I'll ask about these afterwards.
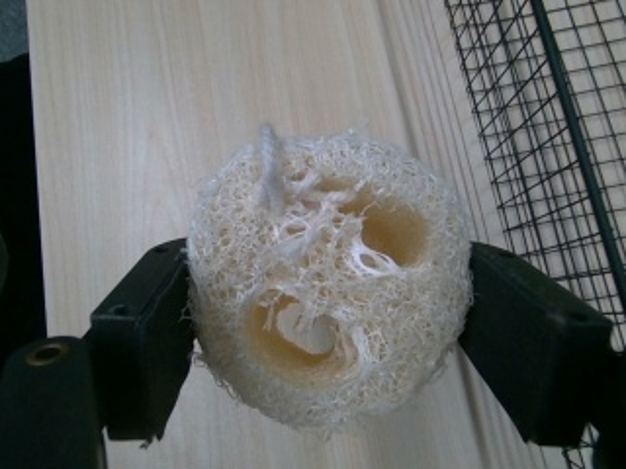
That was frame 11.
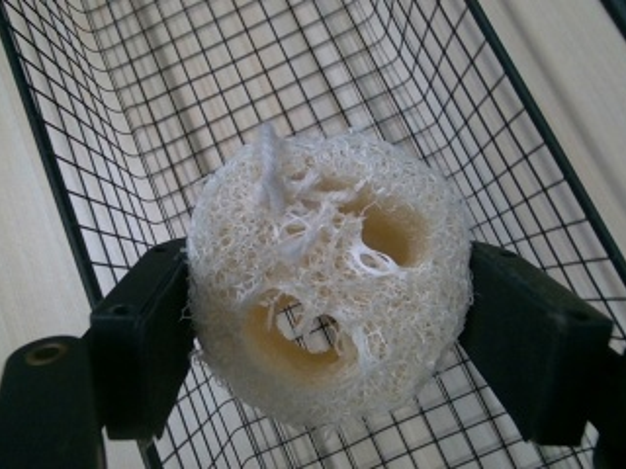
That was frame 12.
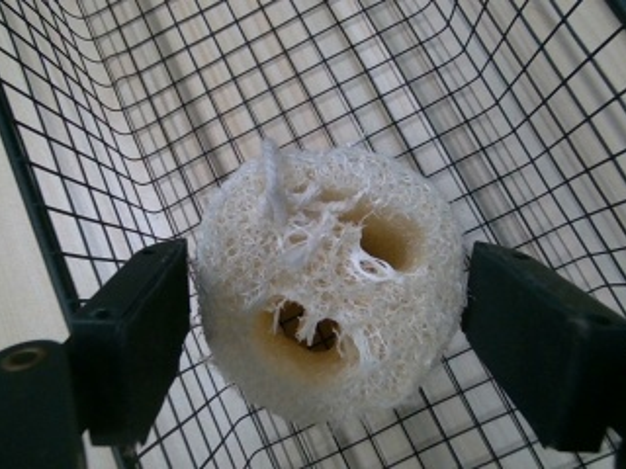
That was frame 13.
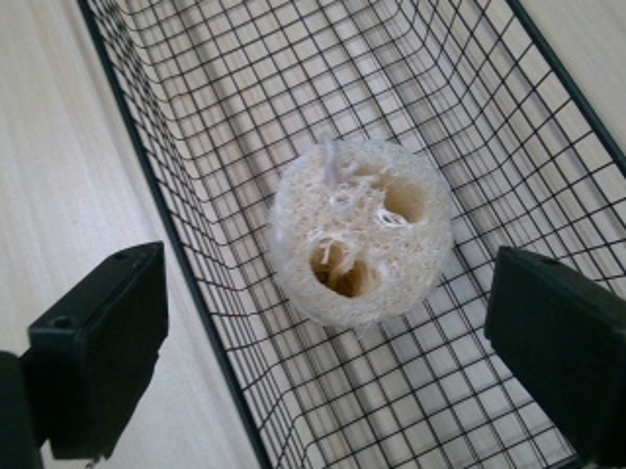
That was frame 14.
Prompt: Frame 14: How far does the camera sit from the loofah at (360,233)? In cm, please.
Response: 13.9 centimetres

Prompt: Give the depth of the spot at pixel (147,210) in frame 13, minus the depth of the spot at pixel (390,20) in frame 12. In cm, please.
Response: -3.7 centimetres

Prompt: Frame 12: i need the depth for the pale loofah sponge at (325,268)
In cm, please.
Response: 7.3 centimetres

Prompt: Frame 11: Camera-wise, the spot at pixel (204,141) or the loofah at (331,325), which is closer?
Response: The loofah at (331,325)

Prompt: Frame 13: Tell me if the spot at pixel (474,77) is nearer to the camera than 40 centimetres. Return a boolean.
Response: True

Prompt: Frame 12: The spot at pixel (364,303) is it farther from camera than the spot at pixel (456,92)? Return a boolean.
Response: False

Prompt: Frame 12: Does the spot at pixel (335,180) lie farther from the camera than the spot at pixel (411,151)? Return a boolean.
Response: False

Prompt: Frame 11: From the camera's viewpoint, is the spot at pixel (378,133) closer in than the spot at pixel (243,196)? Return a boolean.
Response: False

